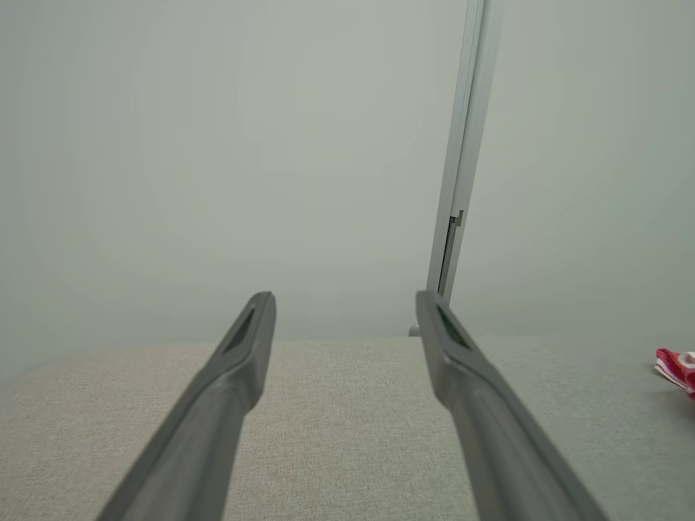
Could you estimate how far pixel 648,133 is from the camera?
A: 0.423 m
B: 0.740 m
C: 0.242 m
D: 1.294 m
B

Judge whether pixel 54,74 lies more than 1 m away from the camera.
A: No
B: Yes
A

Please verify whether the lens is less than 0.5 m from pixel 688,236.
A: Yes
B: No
B

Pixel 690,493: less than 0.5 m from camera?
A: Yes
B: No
A

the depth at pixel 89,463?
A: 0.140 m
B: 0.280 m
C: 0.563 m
B

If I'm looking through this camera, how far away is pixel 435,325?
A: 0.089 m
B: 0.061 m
A

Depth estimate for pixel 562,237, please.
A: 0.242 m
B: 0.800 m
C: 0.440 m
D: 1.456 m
B

